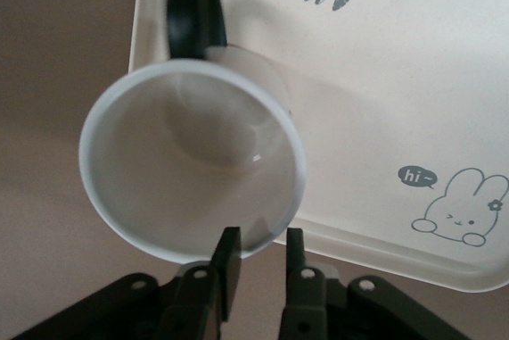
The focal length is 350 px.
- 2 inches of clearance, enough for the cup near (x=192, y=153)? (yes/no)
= No
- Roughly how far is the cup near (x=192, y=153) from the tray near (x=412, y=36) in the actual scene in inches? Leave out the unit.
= 6.1
